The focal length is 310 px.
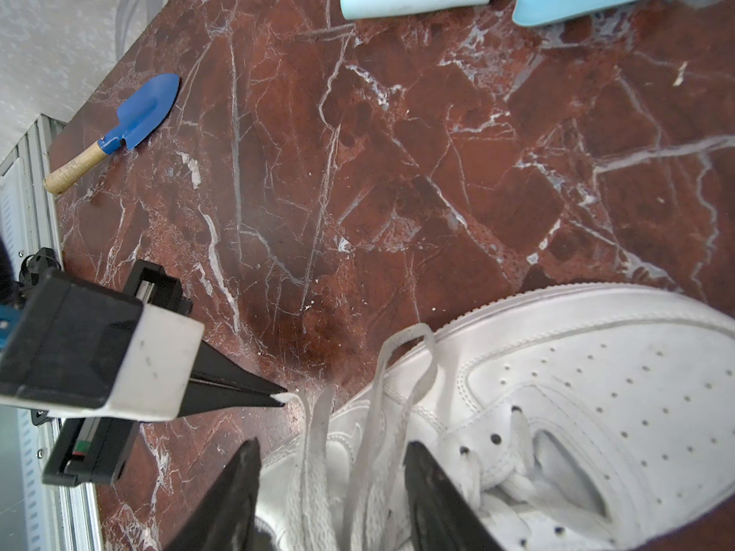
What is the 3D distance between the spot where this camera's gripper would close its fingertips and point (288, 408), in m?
0.153

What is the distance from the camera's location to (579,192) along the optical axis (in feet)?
0.636

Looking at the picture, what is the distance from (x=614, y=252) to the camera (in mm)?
185

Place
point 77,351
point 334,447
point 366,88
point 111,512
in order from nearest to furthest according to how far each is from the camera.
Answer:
point 77,351, point 334,447, point 366,88, point 111,512

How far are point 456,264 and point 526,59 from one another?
5.07 inches

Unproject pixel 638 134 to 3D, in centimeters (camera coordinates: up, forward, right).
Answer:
(7.1, 18.9, 14.4)

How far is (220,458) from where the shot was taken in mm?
244

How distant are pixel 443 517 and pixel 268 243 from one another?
0.227 metres

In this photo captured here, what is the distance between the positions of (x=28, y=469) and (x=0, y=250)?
1.492 ft

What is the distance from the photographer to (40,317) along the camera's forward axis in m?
0.069

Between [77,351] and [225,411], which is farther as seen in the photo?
[225,411]

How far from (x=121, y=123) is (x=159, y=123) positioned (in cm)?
6.0

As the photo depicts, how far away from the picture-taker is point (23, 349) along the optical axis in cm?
6.6

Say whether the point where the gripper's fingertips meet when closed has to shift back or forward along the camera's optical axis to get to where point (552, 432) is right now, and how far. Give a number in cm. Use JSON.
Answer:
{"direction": "forward", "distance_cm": 3.1}

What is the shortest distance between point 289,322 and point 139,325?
0.514 ft

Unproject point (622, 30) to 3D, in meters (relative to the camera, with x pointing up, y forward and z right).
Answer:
(0.130, 0.198, 0.142)

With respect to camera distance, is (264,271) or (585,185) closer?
(585,185)

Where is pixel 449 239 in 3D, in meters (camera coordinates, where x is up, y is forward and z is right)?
(0.021, 0.212, 0.052)

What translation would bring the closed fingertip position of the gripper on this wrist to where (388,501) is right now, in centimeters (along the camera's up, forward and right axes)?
(-3.0, 2.7, 2.1)

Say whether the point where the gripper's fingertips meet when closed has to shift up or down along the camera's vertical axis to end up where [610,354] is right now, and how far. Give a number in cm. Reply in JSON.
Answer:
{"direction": "up", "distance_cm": 2.2}

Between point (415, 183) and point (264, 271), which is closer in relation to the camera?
point (415, 183)

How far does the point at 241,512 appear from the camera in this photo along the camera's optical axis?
72 millimetres

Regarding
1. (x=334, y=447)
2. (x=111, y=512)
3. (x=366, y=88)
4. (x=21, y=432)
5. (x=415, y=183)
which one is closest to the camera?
(x=334, y=447)

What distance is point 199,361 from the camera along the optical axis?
15.5 centimetres

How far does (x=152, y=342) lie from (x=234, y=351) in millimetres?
178

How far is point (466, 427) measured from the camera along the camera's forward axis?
5.38 inches

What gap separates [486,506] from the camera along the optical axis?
0.118m
